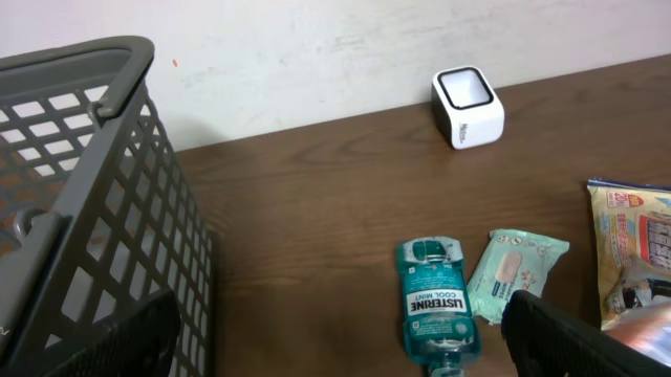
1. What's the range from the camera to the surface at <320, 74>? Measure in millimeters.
613 mm.
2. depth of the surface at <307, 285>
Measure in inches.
16.5 in.
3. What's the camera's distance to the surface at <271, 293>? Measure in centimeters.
41.9 cm.
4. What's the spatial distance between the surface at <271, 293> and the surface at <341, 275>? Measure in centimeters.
8.9 cm.
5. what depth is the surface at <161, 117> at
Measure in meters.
0.627 m.
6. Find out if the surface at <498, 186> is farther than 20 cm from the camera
Yes.
